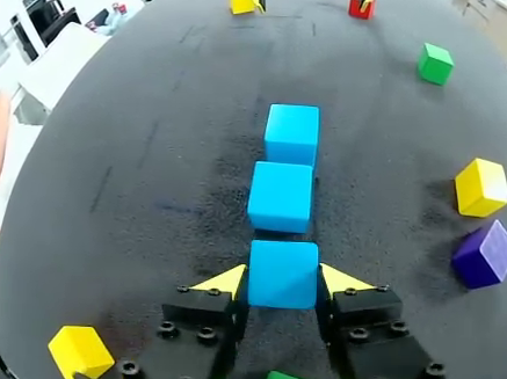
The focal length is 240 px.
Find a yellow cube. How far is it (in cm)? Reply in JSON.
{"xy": [483, 192], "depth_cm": 11.7}
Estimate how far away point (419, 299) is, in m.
0.117
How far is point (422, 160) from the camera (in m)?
0.164
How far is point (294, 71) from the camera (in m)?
0.213
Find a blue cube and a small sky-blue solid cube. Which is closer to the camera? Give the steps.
Blue cube: at (291, 129), depth ≈ 14.0 cm
Small sky-blue solid cube: at (282, 279), depth ≈ 9.6 cm
Depths: 9.6 < 14.0
Answer: small sky-blue solid cube
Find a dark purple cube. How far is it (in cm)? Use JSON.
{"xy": [483, 260], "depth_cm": 9.8}
